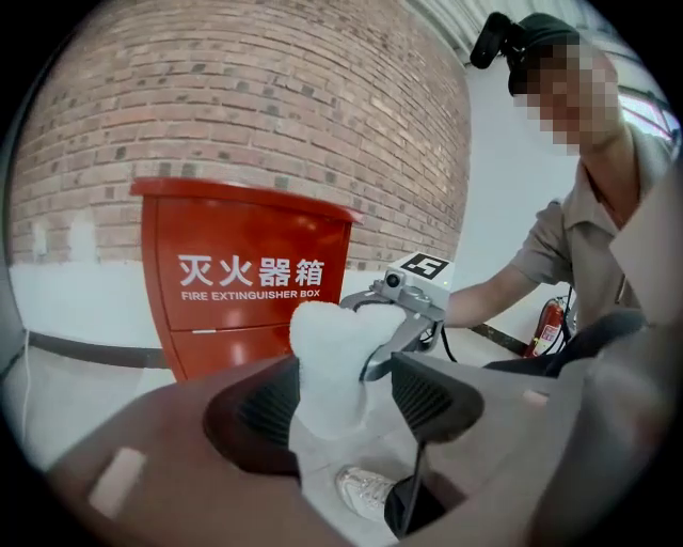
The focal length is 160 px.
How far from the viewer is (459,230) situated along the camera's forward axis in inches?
43.84

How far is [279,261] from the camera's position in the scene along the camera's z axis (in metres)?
0.238

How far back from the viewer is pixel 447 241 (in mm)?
1051

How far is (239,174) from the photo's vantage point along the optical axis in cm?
37.0

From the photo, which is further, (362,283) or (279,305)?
(362,283)

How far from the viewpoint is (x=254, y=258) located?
0.711 ft

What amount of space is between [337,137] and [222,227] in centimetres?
53.4

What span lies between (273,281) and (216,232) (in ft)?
0.361

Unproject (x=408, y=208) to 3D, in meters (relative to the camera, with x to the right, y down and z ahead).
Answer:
(0.325, -0.337, 0.743)

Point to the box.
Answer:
[240,279]

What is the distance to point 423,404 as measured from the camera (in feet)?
0.205

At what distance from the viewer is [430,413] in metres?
0.056

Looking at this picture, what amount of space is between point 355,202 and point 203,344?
0.619 metres

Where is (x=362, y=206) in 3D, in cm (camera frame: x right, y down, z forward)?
(7.5, -27.6, 61.0)

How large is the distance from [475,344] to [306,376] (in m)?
1.227

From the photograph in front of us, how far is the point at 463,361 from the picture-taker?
27.11 inches

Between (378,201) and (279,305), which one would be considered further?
(378,201)

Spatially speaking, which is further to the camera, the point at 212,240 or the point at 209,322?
the point at 209,322

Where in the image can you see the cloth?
(329, 364)

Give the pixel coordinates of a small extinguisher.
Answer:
[546,326]
